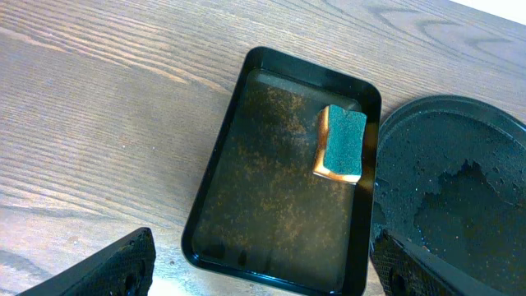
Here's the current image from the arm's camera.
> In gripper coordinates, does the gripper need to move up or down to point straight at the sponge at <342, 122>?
To aim directly at the sponge at <342, 122>, the end effector must shift, in its own frame, down.
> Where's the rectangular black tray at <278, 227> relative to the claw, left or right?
In the photo, the rectangular black tray at <278, 227> is found to the right of the gripper.
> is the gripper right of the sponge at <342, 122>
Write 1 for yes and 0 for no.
0
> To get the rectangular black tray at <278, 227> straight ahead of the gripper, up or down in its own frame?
To aim directly at the rectangular black tray at <278, 227>, the end effector must shift, in its own frame, down.
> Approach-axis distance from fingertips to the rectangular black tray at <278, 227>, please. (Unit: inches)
Along the tool axis, the rectangular black tray at <278, 227> sits beyond the tool tip by 6.3 in.
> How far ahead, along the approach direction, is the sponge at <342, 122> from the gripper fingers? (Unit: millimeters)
For the fingertips to be even with the sponge at <342, 122>, the arm must advance 246 mm.
